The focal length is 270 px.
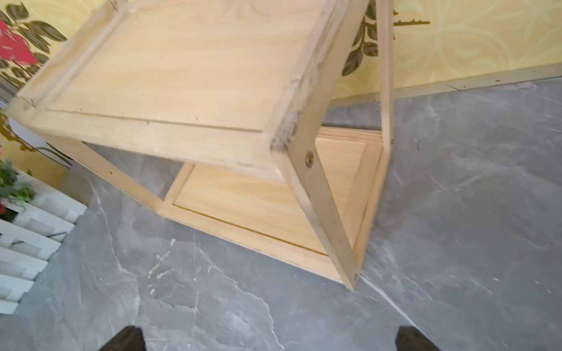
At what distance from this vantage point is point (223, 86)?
0.560 ft

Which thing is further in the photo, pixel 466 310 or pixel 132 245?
pixel 132 245

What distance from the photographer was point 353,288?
10.78 inches

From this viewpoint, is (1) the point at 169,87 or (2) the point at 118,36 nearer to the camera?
(1) the point at 169,87

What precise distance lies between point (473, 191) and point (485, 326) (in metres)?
0.13

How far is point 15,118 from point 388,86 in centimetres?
36.4

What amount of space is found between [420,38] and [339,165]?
7.36 inches

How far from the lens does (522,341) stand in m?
0.23

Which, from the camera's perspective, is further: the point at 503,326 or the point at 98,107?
the point at 503,326

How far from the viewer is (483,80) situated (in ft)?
1.24

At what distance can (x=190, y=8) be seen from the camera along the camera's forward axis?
0.830 ft

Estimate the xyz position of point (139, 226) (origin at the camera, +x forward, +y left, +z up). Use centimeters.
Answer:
(42.9, 23.5, -7.8)

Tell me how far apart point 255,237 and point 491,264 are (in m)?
0.24

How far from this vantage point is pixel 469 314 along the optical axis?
0.25 meters

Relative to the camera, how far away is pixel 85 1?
0.38 metres

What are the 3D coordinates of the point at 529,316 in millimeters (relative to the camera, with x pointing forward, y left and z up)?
(238, -210, -112)

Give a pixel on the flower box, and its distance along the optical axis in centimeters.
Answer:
(10, 244), 40.9 centimeters

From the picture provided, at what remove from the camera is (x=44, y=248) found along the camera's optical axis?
17.66 inches
